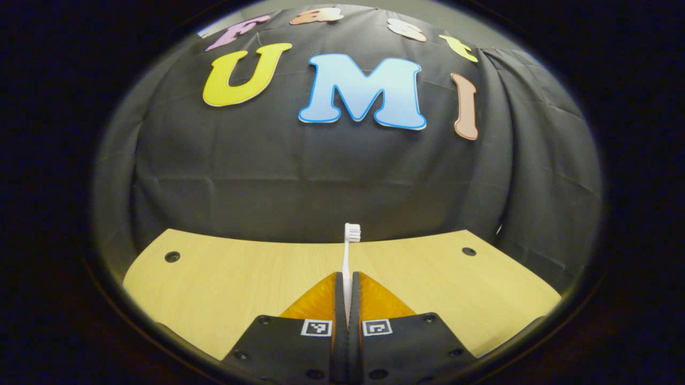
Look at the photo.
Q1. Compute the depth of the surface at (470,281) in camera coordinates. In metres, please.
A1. 0.283 m, roughly.

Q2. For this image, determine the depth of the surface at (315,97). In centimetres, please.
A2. Looks like 45.0 cm.

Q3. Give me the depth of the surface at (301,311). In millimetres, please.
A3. Its depth is about 75 mm.

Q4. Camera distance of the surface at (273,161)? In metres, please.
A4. Estimated at 0.465 m.

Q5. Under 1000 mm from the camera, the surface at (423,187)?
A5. Yes

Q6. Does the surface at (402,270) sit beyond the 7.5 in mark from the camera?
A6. Yes

